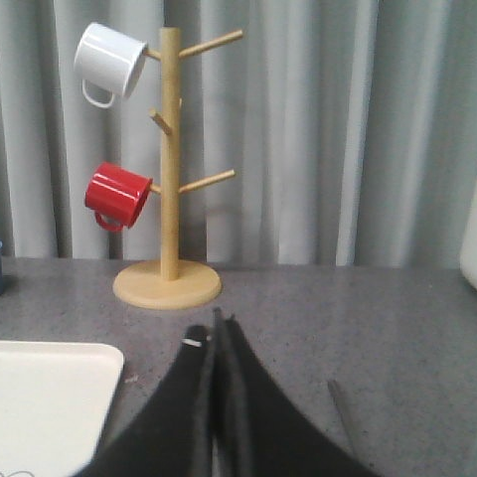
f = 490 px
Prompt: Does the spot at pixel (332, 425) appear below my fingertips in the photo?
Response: yep

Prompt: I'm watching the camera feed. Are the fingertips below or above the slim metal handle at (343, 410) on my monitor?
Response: above

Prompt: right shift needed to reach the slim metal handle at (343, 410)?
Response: yep

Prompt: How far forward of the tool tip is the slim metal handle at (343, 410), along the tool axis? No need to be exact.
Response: 26 cm

